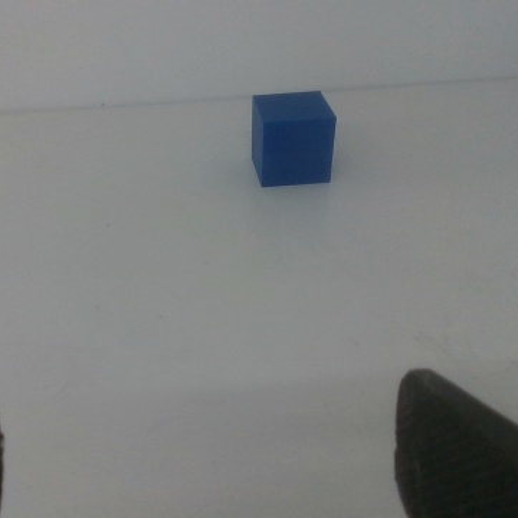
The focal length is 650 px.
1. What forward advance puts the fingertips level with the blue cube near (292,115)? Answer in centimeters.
I'd say 34.6 centimeters.
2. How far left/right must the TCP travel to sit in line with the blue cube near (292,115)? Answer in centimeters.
My estimate is 7.1 centimeters to the right.
